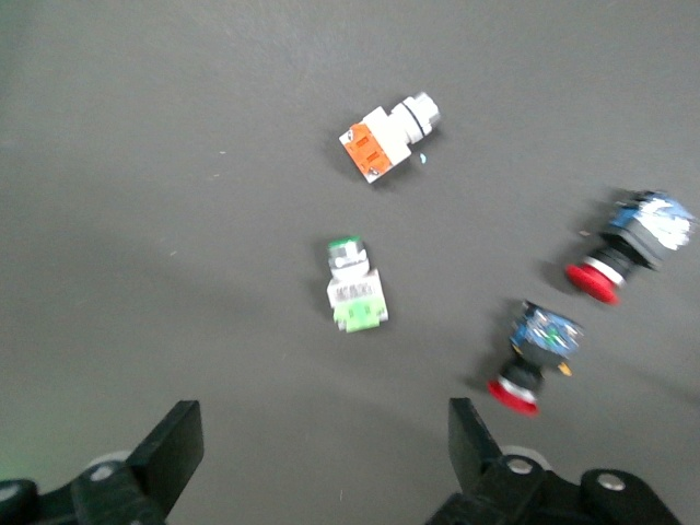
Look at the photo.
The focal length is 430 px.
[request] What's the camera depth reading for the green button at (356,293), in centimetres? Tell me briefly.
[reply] In camera coordinates, the green button at (356,293) has a depth of 29 cm.
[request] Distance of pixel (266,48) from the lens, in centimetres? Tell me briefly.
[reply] From where the picture was taken, pixel (266,48) is about 29 cm away.
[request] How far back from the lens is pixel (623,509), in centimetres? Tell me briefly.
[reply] Pixel (623,509) sits 9 cm from the camera.
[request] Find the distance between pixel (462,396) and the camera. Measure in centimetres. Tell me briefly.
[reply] The z-distance from the camera to pixel (462,396) is 34 cm.
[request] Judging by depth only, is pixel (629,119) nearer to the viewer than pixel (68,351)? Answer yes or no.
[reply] Yes
